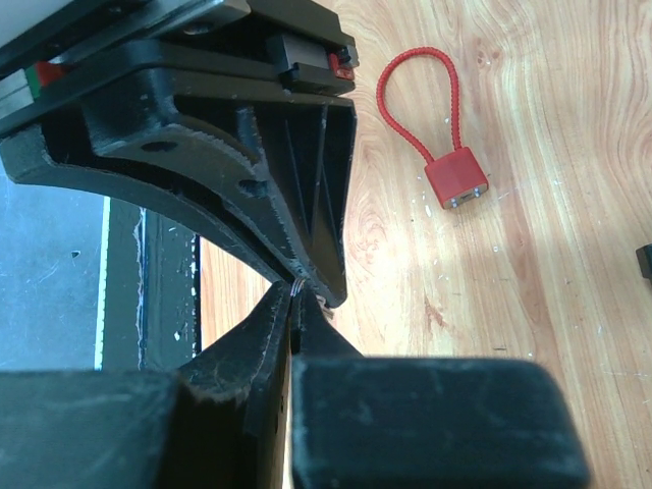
Which sits closer to the camera, the surface at x=300, y=60 or the surface at x=555, y=33, in this frame?
The surface at x=300, y=60
How much distance separates the camera from the surface at x=614, y=103?
28.3 cm
Let me know the depth of the surface at x=494, y=185.
30.3 cm
Need depth of the surface at x=539, y=37 from the camera.
31.3 cm
I need the actual distance from the surface at x=300, y=60 to the surface at x=555, y=33, not the on-screen one.
26.9 cm
Would the surface at x=398, y=271 be farther from the viewpoint than the surface at x=619, y=352? (yes/no)
Yes
How far is the surface at x=614, y=103 located from the surface at x=619, y=352?
15.6 cm
